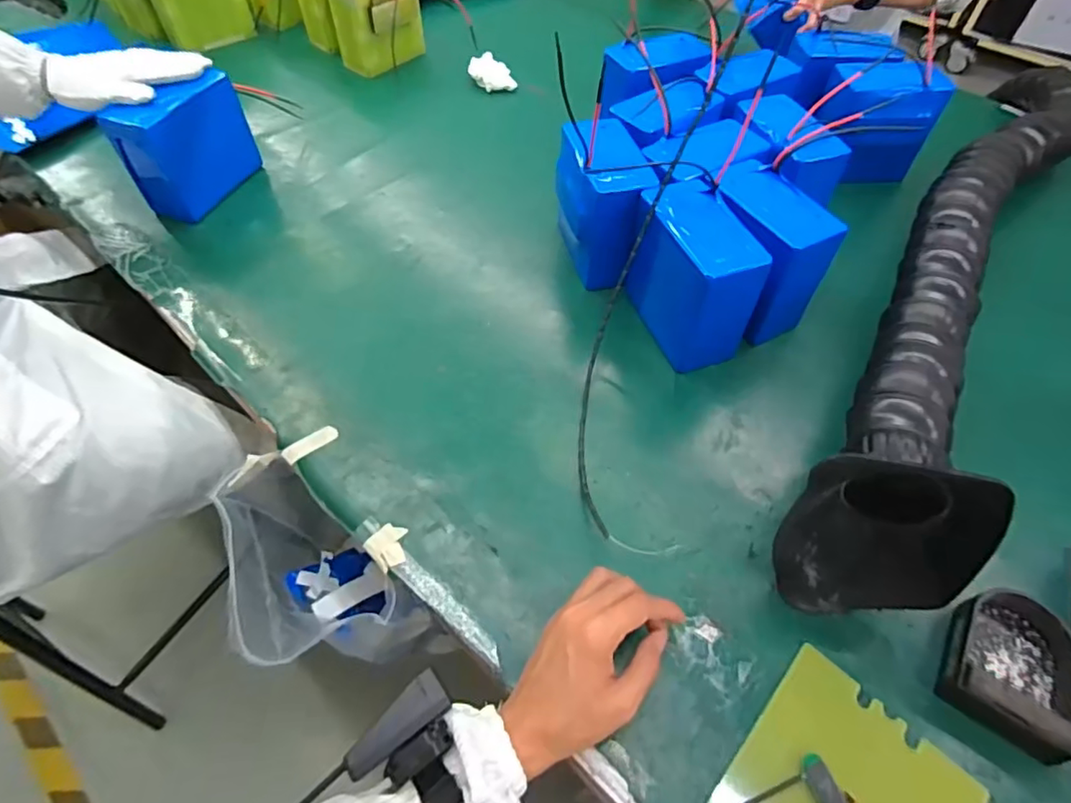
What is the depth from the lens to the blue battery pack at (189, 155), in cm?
75.6
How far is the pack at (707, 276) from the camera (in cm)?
61.5
